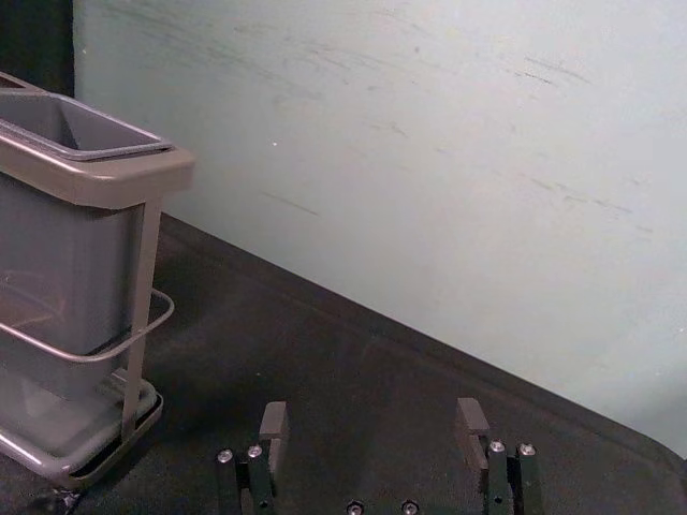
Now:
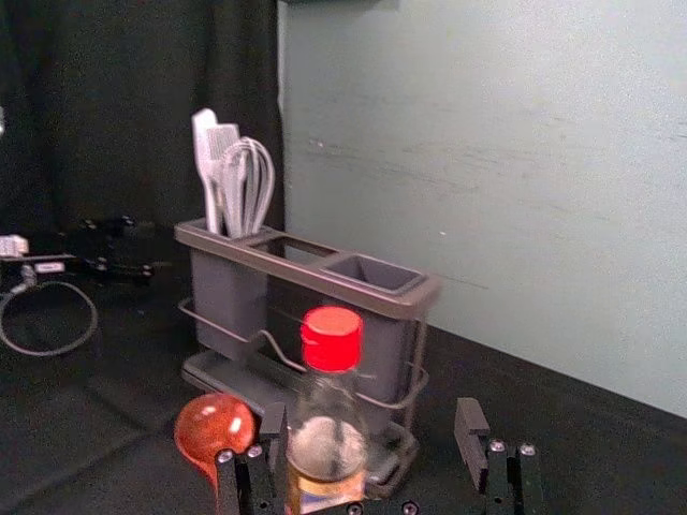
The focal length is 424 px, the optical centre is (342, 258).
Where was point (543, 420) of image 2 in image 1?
[344, 366]
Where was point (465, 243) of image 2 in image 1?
[298, 158]
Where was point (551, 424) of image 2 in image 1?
[352, 371]
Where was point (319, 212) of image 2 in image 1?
[123, 95]
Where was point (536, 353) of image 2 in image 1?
[357, 288]
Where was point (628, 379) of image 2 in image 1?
[436, 317]
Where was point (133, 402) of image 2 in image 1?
out of view
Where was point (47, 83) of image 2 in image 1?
out of view
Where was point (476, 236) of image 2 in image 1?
[310, 152]
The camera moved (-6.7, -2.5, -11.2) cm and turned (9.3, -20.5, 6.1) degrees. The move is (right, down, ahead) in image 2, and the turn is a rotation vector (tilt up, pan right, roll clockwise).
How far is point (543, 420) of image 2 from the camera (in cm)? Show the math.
Match in image 1: (344, 366)
Lens distortion: small
With the camera's turn undone = (344, 366) rotated by (-9.3, 20.5, -6.1) degrees = (526, 446)
Parallax in y = 446 - 420 = 26 px
Pixels from centre = 446 - 258 = 188 px
Depth = (focal length · move down - pixels from centre · move ahead) / parallax = (424 · (-2.5) - 188 · (-11.2)) / 26 = (-1060 - (-2105.6)) / 26 = 1045.6 / 26 = 40.2 cm
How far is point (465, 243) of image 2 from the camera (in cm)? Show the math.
Match in image 1: (298, 158)
Lens distortion: small
With the camera's turn undone = (298, 158) rotated by (-9.3, 20.5, -6.1) degrees = (445, 225)
Parallax in x = 445 - 465 = -20 px
Pixels from centre = 445 - 342 = 103 px
Depth = (focal length · move right - pixels from centre · move ahead) / parallax = (424 · (-6.7) - 103 · (-11.2)) / (-20) = (-2840.8 - (-1153.6)) / (-20) = -1687.2 / (-20) = 84.4 cm
